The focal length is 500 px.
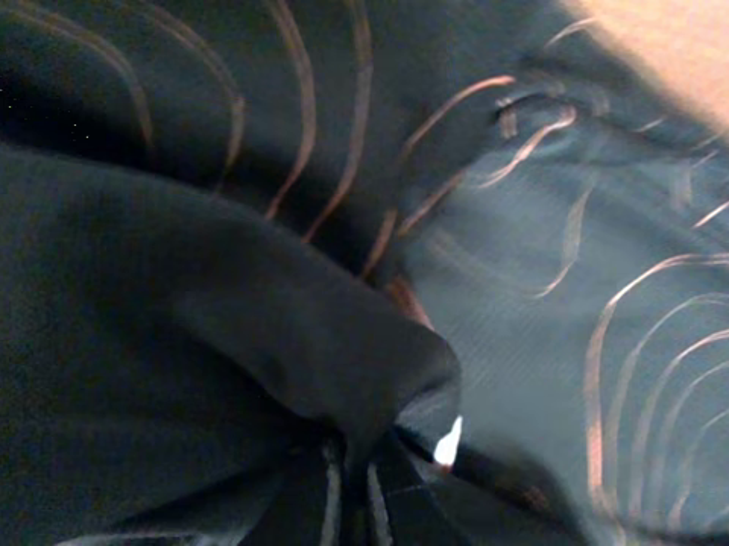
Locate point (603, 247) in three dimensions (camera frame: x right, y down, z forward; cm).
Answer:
(7.8, -0.8, 16.3)

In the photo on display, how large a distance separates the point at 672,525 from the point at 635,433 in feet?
0.155

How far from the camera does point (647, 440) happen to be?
0.181 m

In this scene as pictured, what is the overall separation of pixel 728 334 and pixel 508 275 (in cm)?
10.3

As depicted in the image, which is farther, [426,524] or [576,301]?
[576,301]

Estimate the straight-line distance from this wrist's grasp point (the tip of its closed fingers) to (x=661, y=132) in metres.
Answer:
0.147

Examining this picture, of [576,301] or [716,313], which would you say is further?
[716,313]

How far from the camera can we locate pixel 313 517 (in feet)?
0.197

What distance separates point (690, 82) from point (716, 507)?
6.47 inches

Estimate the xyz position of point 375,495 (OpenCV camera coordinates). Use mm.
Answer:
(2, 31, 69)

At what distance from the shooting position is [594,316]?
0.541 ft

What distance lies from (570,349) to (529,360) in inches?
0.67

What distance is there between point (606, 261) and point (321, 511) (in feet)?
0.452

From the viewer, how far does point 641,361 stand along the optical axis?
0.574ft

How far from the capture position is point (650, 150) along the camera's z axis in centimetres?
16.5

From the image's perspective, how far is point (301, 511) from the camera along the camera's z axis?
0.202ft

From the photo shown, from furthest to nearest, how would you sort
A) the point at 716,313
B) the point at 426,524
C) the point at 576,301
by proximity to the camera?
1. the point at 716,313
2. the point at 576,301
3. the point at 426,524

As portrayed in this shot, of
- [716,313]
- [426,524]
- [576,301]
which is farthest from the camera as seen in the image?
[716,313]

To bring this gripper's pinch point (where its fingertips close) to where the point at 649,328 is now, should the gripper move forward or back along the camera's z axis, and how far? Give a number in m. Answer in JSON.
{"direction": "forward", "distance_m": 0.080}

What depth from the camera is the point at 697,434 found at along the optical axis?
191 mm

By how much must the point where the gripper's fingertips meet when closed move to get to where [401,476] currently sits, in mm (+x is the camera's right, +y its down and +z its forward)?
(8, -4, -24)

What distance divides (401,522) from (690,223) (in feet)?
0.541

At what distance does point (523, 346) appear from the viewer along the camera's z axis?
155 millimetres

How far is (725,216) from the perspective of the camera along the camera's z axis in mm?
177

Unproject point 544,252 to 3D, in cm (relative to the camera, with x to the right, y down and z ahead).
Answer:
(5.6, -0.6, 15.6)
